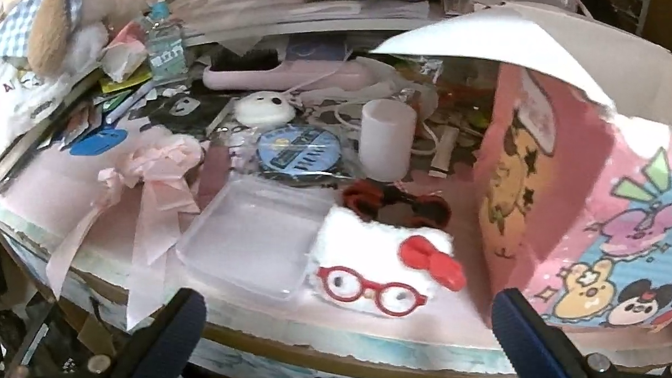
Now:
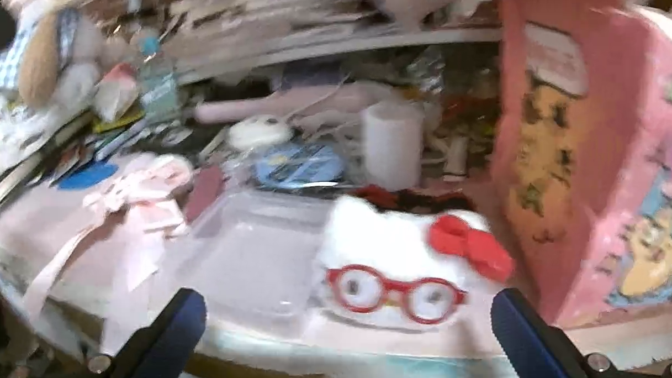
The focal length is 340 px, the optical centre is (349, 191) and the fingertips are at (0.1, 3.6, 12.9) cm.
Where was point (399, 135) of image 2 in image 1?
[392, 135]
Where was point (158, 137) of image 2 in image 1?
[167, 105]
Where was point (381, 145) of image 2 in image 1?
[375, 141]
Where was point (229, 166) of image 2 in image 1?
[235, 140]
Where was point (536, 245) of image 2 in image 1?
[495, 256]
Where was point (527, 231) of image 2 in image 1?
[490, 242]
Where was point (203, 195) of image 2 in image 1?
[212, 177]
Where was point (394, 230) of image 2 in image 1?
[374, 241]
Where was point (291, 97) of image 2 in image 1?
[295, 71]
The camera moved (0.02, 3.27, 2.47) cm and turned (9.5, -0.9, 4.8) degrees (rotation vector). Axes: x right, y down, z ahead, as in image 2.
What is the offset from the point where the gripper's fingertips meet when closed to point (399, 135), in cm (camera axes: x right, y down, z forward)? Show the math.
Same point in image 1: (392, 135)
Lens distortion: small
With the camera's turn undone = (392, 135) rotated by (-9.5, 0.9, -4.8) degrees = (394, 188)
Disparity in y = 188 - 135 = 53 px
Pixels from centre = 188 - 191 = -3 px
Depth = (focal length * move down - pixels from centre * move ahead) / disparity = (340 * 3.27 - (-3) * 2.47) / 53 = (1111.8 - (-7.41)) / 53 = 1119.21 / 53 = 21.1 cm
Right of the camera = (x - centre x) * depth / focal length = (399 - 349) * 21.1 / 340 = 3.1 cm
Down from the camera = (y - centre y) * depth / focal length = (135 - 191) * 21.1 / 340 = -3.5 cm
Offset = (right, down, depth) - fingertips = (3.1, -3.5, 21.1) - (0.1, 3.6, 12.9) = (3.0, -7.1, 8.2) cm
Between the fingers? no
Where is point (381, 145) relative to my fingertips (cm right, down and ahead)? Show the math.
Same point in image 1: (375, 141)
Lens distortion: small
With the camera's turn undone = (375, 141) rotated by (-9.5, 0.9, -4.8) degrees = (378, 195)
Disparity in y = 195 - 145 = 50 px
Pixels from centre = 195 - 191 = 4 px
Depth = (focal length * move down - pixels from centre * move ahead) / disparity = (340 * 3.27 - 4 * 2.47) / 50 = (1111.8 - 9.88) / 50 = 1101.92 / 50 = 22.0 cm
Right of the camera = (x - centre x) * depth / focal length = (381 - 349) * 22.0 / 340 = 2.1 cm
Down from the camera = (y - centre y) * depth / focal length = (145 - 191) * 22.0 / 340 = -3.0 cm
Offset = (right, down, depth) - fingertips = (2.1, -3.0, 22.0) - (0.1, 3.6, 12.9) = (2.0, -6.6, 9.1) cm
Between the fingers? no
